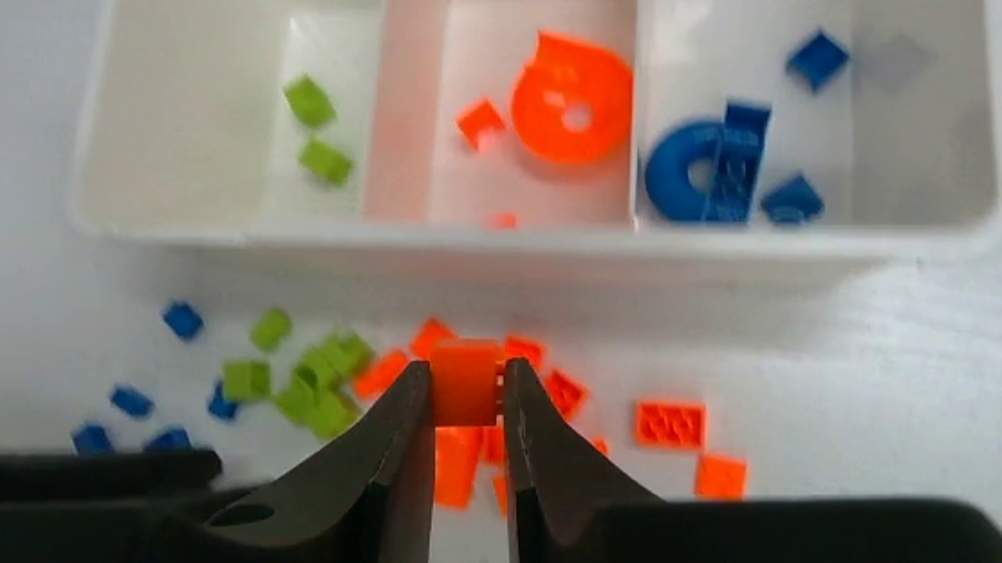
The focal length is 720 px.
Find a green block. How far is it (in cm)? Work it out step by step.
Location: (309, 105)
Edge pixels: (298, 80), (321, 125)
Apparent span = sqrt((321 - 298)**2 + (125 - 80)**2) = 51 px
Physical span ~ 2.1 cm
Distance from the camera = focal length * physical span / apparent span = 720 * 2.1 / 51 = 29.6 cm
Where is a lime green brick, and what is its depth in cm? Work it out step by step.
Location: (331, 165)
Edge pixels: (305, 148), (347, 176)
Apparent span = sqrt((347 - 305)**2 + (176 - 148)**2) = 50 px
Physical span ~ 2.1 cm
Distance from the camera = focal length * physical span / apparent span = 720 * 2.1 / 50 = 30.2 cm
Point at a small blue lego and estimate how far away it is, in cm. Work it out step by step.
Location: (129, 399)
Edge pixels: (111, 392), (150, 411)
Apparent span = sqrt((150 - 111)**2 + (411 - 392)**2) = 43 px
Physical span ~ 1.8 cm
Distance from the camera = focal length * physical span / apparent span = 720 * 1.8 / 43 = 30.1 cm
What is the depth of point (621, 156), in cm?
27.5
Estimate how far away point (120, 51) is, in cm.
24.1
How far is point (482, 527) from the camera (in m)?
0.270
